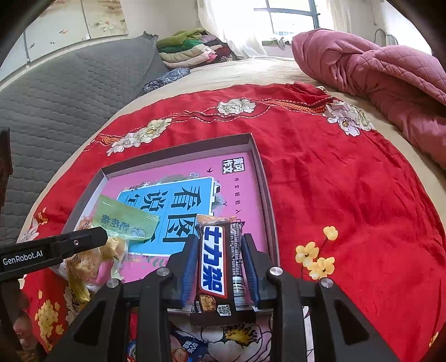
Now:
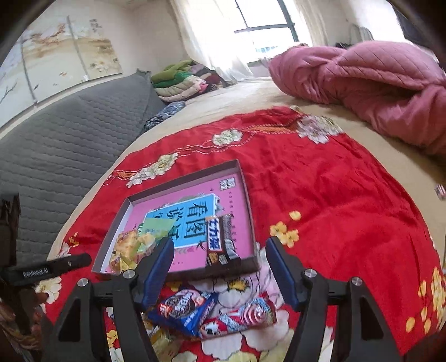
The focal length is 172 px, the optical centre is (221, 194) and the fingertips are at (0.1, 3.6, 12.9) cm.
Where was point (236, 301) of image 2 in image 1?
[234, 357]
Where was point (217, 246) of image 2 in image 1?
[216, 284]
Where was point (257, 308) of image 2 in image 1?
out of view
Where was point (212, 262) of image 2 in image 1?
[203, 309]
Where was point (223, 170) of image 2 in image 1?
[229, 145]
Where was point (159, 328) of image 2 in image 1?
out of view
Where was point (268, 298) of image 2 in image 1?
out of view
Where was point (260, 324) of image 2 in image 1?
out of view
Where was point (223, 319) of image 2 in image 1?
out of view
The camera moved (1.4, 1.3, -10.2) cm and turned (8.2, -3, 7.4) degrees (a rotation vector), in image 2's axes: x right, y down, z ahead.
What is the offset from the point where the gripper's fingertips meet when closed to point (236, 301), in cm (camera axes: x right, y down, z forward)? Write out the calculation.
Match in image 1: (234, 357)
Lens distortion: too large to triangulate
Depth ≈ 17.0 cm
Right of the camera ≈ 1.8 cm
Down from the camera ≈ 12.3 cm
Offset = (right, down, depth) − fingertips = (1.8, 12.3, 17.0) − (0.1, 3.6, 12.9) = (1.7, 8.7, 4.1) cm
Between the fingers? no
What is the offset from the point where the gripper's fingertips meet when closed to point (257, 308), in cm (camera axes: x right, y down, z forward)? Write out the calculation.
Match in image 1: out of view, so can't triangulate
Depth ≈ 14.3 cm
Right of the camera ≈ 3.7 cm
Down from the camera ≈ 11.6 cm
Offset = (right, down, depth) − fingertips = (3.7, 11.6, 14.3) − (0.1, 3.6, 12.9) = (3.6, 8.0, 1.4) cm
Between the fingers? no
